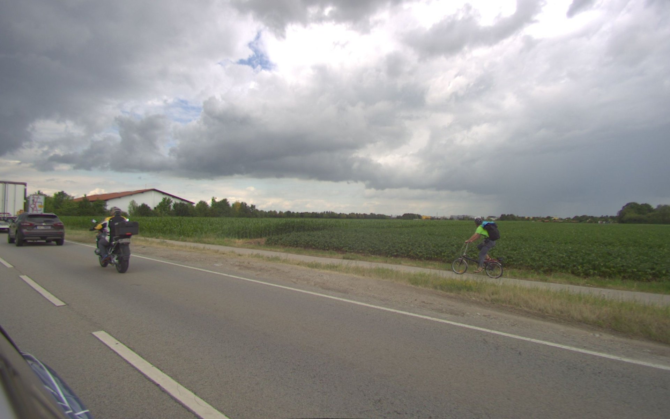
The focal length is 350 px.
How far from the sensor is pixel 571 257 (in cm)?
1095

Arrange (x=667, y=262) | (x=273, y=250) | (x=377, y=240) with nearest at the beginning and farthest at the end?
(x=667, y=262), (x=377, y=240), (x=273, y=250)

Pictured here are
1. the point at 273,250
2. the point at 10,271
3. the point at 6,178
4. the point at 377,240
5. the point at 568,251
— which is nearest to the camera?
the point at 10,271

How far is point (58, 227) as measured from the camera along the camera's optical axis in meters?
16.3

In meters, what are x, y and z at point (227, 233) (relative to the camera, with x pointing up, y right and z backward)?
(-1.82, -7.67, -26.15)

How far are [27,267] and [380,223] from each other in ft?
121

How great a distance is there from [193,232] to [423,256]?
776 inches

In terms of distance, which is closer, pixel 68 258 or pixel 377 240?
pixel 68 258

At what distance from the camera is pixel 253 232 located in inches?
1032

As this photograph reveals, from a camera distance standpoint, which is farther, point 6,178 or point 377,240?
point 6,178

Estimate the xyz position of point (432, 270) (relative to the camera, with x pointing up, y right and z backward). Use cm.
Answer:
(-204, 347, -1180)

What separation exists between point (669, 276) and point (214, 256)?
46.4ft

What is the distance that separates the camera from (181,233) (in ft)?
88.2

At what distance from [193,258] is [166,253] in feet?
7.89

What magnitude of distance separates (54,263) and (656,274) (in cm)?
1789

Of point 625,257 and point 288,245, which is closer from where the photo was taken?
point 625,257

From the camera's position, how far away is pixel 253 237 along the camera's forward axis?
26.3 metres

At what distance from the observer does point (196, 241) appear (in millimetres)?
23371

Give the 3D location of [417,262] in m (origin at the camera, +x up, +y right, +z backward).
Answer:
(-2.00, 3.33, -13.17)

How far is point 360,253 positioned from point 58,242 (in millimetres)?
14453

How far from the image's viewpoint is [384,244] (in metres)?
16.0

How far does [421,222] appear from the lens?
56298 mm

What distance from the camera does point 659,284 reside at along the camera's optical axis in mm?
9002
